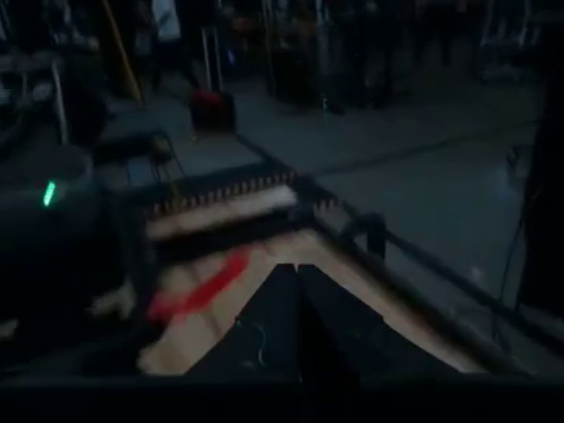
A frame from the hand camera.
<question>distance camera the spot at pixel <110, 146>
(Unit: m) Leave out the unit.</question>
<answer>0.87</answer>
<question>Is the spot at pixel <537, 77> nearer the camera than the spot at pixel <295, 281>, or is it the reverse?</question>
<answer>spot at pixel <295, 281></answer>
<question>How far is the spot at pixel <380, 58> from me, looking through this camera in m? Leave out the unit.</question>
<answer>4.16</answer>
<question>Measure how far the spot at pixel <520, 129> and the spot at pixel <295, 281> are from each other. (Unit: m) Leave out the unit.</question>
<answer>4.01</answer>
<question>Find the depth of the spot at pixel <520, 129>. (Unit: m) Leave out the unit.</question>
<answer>3.58</answer>
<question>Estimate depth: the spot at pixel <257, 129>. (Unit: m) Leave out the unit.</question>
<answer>3.93</answer>
